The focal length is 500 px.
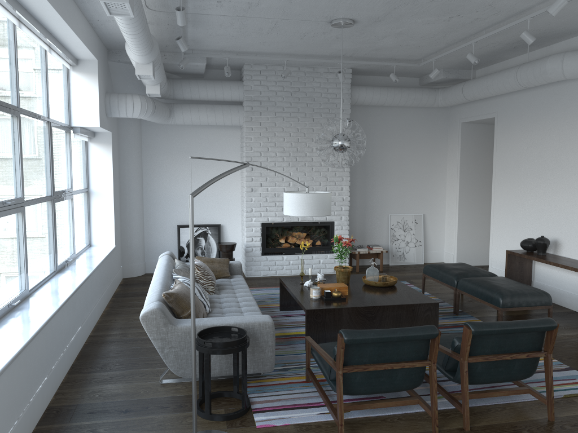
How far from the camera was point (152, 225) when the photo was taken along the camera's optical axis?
312 inches

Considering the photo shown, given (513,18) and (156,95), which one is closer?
(513,18)

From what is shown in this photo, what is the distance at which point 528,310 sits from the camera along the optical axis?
5933 mm

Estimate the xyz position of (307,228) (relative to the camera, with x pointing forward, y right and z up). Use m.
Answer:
(7.83, 0.29, -0.19)

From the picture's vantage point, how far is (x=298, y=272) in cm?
786

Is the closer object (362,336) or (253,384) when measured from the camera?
(362,336)

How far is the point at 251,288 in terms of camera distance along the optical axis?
6.93 m

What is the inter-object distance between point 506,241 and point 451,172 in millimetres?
1869

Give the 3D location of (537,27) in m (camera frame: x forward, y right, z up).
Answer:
(5.48, 2.72, 2.07)

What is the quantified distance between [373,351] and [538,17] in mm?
4046

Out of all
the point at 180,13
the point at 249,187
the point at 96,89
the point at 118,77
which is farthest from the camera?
the point at 249,187

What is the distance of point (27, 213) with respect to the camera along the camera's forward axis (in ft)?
79.9

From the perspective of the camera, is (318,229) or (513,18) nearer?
(513,18)

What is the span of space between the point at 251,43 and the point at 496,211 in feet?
14.1

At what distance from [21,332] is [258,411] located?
1666 mm

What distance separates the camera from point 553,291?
6.28 m

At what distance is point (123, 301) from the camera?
6308mm

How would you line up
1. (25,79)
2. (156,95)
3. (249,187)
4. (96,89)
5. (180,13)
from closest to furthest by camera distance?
1. (180,13)
2. (96,89)
3. (156,95)
4. (249,187)
5. (25,79)

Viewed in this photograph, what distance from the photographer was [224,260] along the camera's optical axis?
235 inches

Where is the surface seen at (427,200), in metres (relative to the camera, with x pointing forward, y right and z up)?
(8.81, 2.44, 0.28)

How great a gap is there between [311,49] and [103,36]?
2.58 m

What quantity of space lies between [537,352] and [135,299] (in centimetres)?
473

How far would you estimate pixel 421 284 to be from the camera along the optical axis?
727 cm
